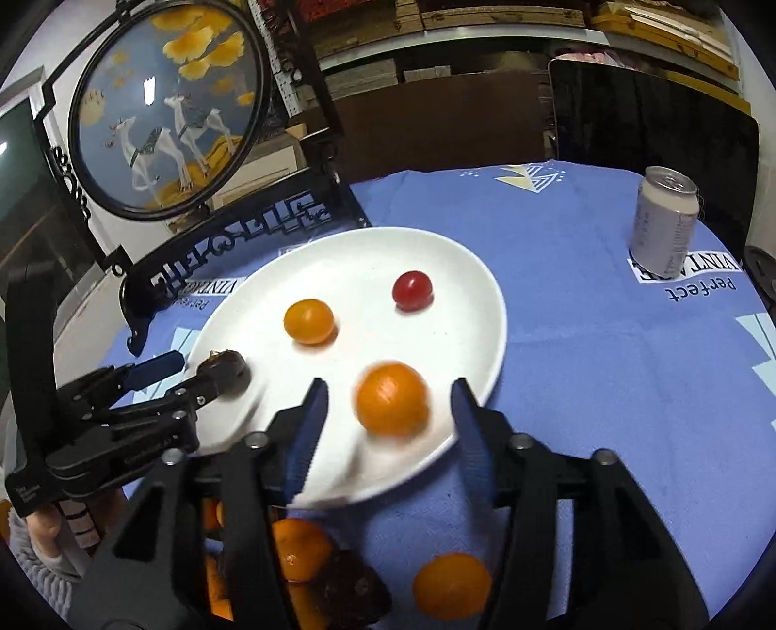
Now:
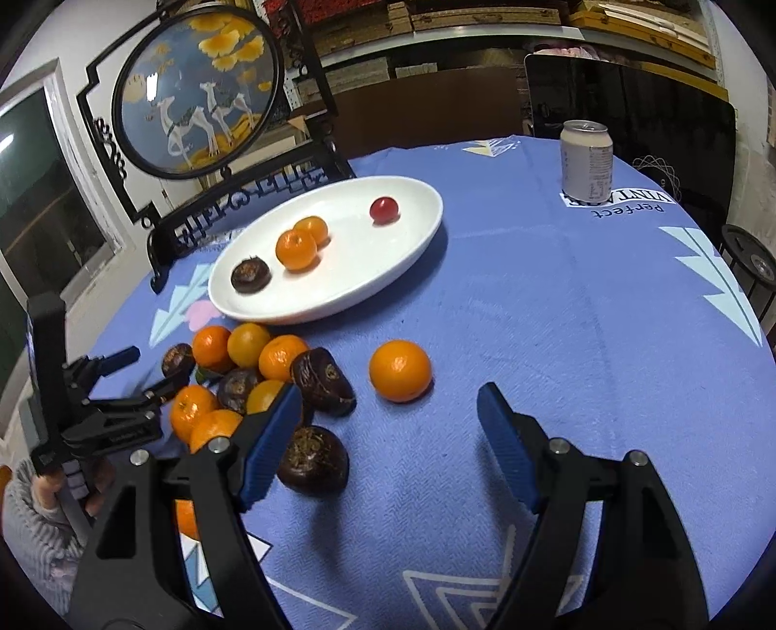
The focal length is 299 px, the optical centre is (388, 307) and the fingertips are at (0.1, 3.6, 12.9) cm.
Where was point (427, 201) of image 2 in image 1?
[473, 281]
